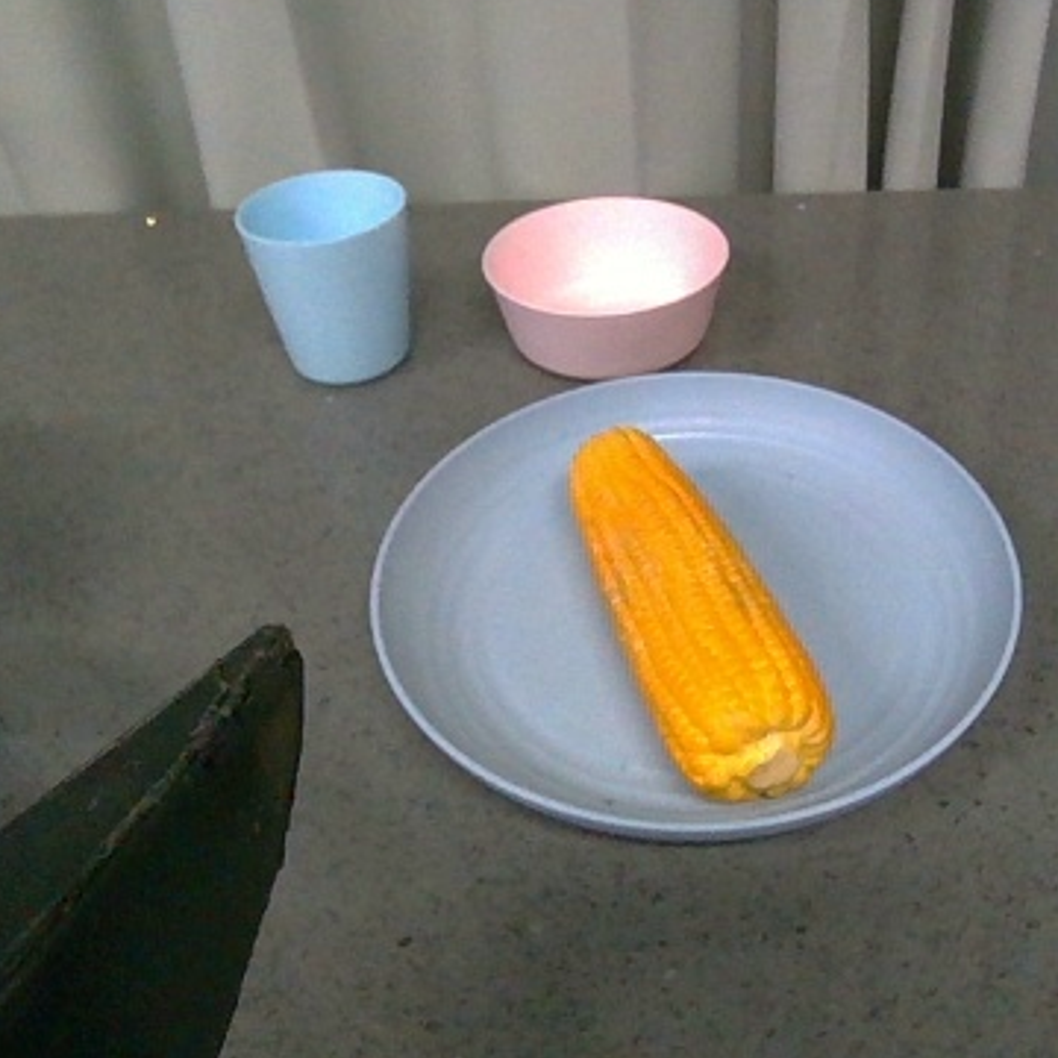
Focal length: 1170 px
Bucketing x into two bins where bin 0 is the right half, which does the corn fall in, column 1 or column 0? -> column 0
From which side should air be blown at the corn to move it toward the photo's middle, right or left? -> right
